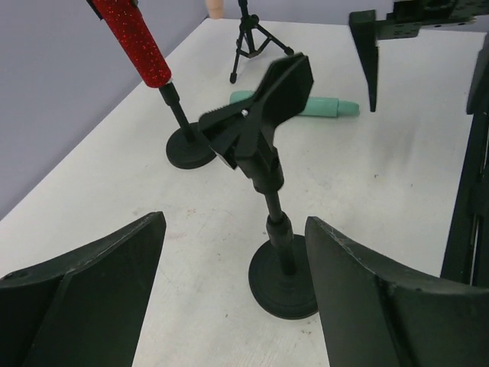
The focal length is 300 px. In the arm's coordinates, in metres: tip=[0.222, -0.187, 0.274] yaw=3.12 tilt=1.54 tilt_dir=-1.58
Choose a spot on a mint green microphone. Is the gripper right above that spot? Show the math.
Mint green microphone: pixel (318, 107)
Going straight down, the gripper lands at: (287, 335)
Gap right in the image ~ 0.084 m
Gap up in the image ~ 0.359 m
Image right, in the arm's axes = (cos(yaw), sin(yaw)) = (cos(3.12), sin(3.12)) = (-1.000, 0.022)
Image up, in the arm's axes = (-sin(yaw), cos(yaw)) = (-0.022, -1.000)
Move = gap right * image right + gap up * image up = 0.084 * (-1.000, 0.022) + 0.359 * (-0.022, -1.000) = (-0.092, -0.357) m
Goal = tip + move = (0.222, -0.187) + (-0.092, -0.357) = (0.130, -0.544) m
Length of the move = sqrt((-0.092)**2 + (-0.357)**2) = 0.369 m
Lined up (within 0.02 m)? 0.369 >= 0.02, so no
